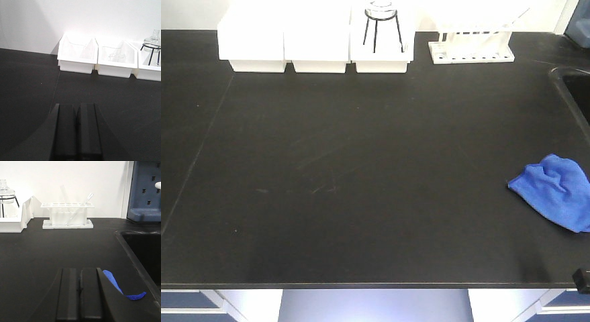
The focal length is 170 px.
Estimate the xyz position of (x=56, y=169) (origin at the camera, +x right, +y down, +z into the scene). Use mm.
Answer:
(-113, -335, 765)

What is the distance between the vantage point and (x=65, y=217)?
2.404 feet

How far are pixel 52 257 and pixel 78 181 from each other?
454mm

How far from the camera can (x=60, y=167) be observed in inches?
30.02

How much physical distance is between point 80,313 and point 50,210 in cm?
67.0

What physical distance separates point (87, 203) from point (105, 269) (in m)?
0.367

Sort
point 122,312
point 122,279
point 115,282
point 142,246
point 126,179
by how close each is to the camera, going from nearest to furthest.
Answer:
point 122,312 < point 115,282 < point 122,279 < point 142,246 < point 126,179

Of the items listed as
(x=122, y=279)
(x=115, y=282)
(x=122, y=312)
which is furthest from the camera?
(x=122, y=279)

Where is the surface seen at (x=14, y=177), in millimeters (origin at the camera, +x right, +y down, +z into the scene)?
(-308, -298, 770)

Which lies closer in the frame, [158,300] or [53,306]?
[53,306]

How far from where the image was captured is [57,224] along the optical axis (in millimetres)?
741

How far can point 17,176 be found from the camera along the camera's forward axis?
768 mm

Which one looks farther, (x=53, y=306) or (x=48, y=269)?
(x=48, y=269)

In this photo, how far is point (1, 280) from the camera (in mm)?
403

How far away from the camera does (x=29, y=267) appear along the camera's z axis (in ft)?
1.492

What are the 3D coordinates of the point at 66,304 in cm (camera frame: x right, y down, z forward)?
(-0.7, 2.9, 7.8)

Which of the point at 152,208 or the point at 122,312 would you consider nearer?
the point at 122,312

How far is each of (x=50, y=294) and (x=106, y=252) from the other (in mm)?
463

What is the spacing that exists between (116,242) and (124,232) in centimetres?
11.0

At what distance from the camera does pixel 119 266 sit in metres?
0.471

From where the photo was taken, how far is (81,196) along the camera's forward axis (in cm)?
83.2

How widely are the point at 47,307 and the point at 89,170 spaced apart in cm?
79.1

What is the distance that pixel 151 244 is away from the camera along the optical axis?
2.341 feet
